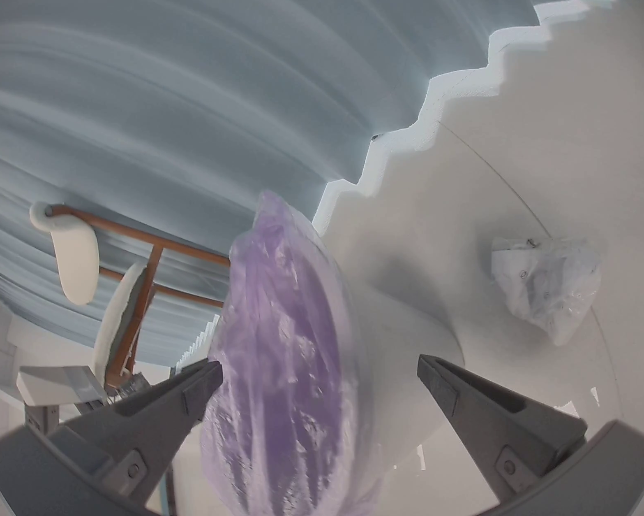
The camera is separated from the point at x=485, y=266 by 24 centimetres.
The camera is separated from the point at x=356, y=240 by 45 centimetres.
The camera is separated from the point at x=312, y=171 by 55 centimetres.
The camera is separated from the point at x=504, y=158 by 24 centimetres.
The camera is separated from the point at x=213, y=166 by 43 centimetres.
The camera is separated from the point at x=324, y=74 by 33 centimetres.
